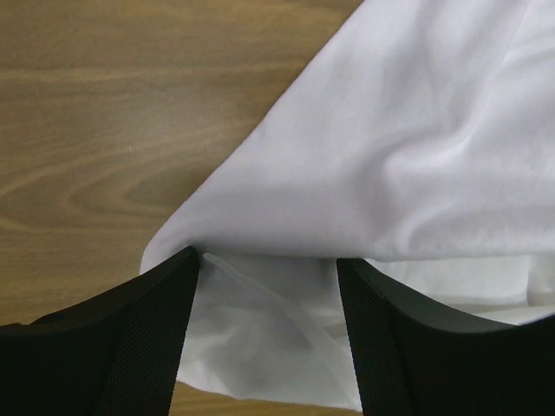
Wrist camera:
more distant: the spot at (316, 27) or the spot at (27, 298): the spot at (27, 298)
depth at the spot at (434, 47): 0.132 m
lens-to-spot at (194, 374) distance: 0.162 m
